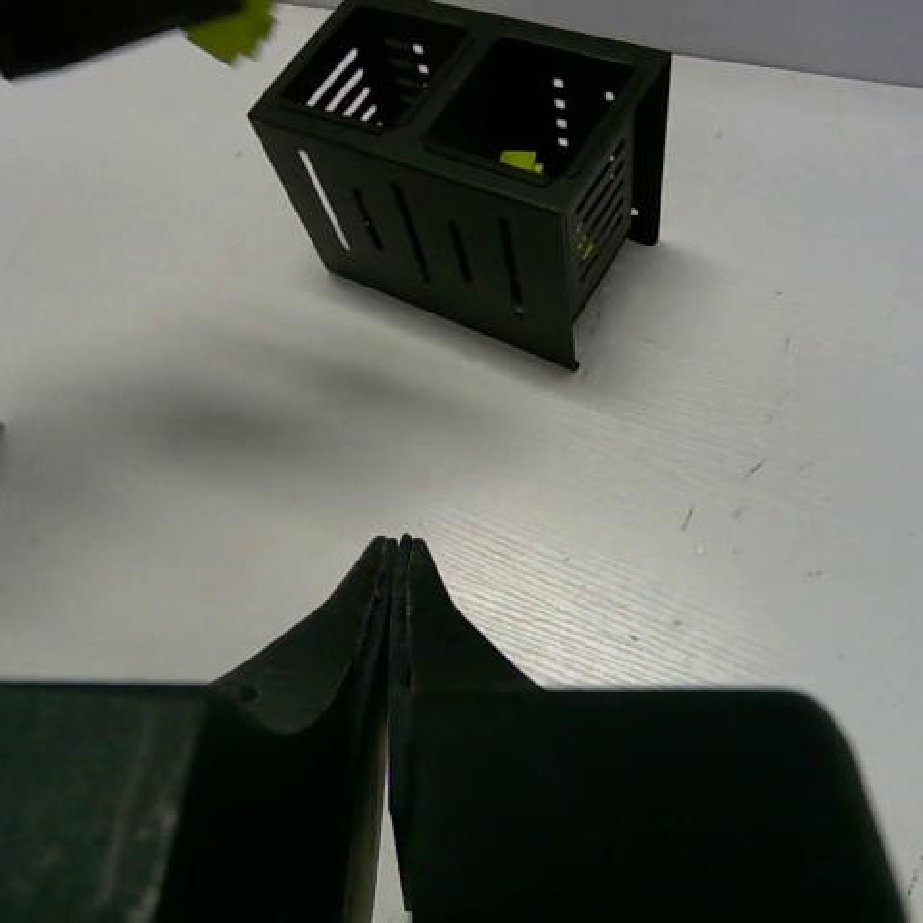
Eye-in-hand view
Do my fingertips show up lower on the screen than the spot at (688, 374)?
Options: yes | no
yes
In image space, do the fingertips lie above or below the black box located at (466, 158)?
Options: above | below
below
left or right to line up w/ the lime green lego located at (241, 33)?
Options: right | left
left
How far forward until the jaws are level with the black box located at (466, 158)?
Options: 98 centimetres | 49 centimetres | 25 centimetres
25 centimetres
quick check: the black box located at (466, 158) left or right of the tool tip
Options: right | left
right
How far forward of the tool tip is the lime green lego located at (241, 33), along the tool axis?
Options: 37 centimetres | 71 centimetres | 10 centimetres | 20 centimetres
20 centimetres
